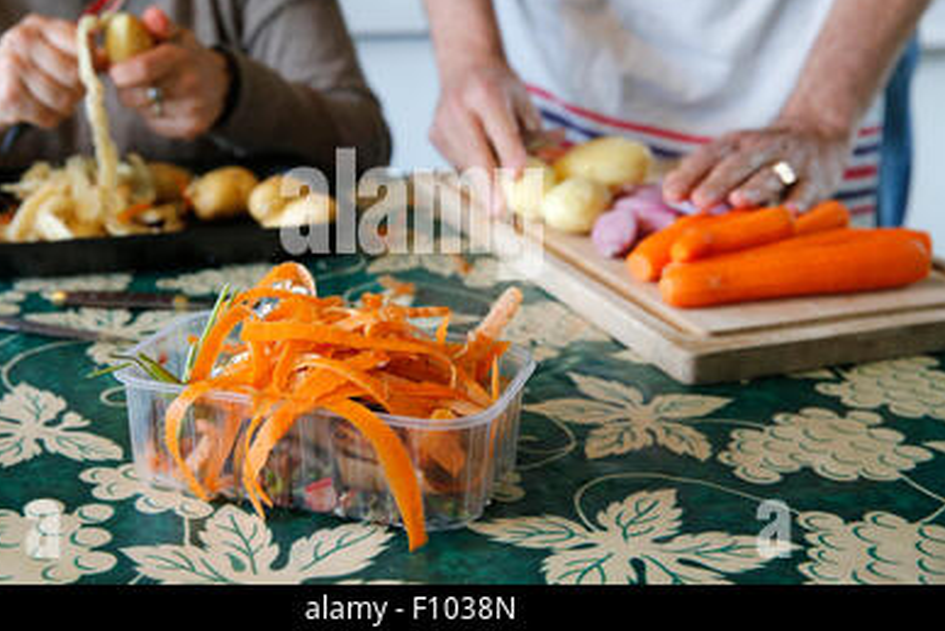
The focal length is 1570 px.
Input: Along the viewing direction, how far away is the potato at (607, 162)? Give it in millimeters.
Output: Somewhere near 1121 mm.
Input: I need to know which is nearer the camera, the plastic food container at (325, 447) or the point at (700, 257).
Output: The plastic food container at (325, 447), it seems.
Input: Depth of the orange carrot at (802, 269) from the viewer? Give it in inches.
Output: Roughly 37.7 in from the viewpoint.
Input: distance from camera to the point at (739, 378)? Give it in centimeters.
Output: Approximately 89.3 cm.
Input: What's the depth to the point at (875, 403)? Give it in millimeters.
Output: Estimated at 864 mm.
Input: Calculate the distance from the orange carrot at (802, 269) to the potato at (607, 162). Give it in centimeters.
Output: It's about 20.4 cm.
